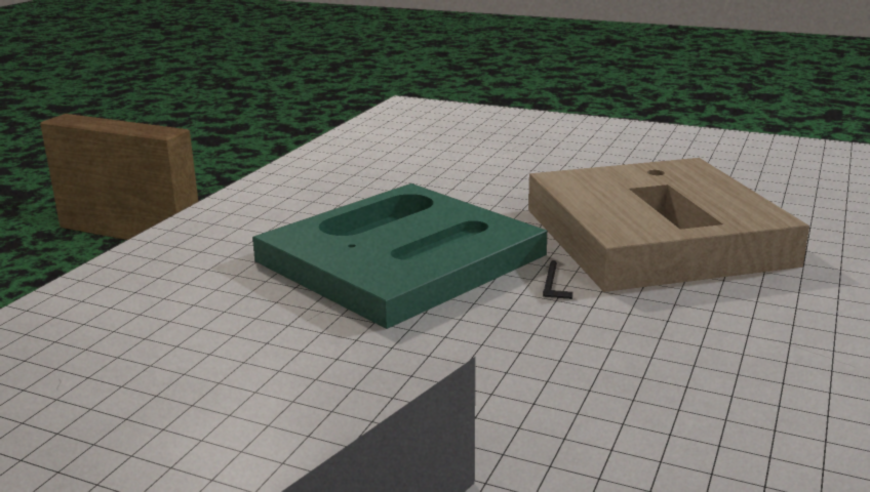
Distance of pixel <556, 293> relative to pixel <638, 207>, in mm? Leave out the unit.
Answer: 84
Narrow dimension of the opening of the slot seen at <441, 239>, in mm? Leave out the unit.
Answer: 17
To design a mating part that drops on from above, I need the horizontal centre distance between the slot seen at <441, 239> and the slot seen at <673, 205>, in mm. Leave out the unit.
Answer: 133
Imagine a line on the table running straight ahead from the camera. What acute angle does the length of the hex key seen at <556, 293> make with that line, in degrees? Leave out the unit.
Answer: 12
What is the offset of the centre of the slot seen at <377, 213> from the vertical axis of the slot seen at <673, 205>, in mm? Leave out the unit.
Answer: 168
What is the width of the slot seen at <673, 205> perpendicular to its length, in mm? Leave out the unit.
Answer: 26
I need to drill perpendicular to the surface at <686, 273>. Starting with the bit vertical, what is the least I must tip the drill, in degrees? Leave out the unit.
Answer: 90
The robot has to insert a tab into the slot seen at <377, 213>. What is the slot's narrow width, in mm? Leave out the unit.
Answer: 30
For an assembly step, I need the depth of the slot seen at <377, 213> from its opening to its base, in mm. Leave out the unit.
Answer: 13
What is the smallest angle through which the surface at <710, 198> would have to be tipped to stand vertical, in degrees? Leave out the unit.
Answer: 90
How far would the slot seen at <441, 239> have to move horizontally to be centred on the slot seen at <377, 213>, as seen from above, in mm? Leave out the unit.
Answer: 53
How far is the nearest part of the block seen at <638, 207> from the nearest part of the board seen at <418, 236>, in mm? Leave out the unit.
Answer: 12
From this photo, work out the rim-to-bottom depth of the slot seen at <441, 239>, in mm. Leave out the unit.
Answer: 5
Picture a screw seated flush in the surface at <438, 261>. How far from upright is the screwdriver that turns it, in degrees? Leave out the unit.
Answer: 0
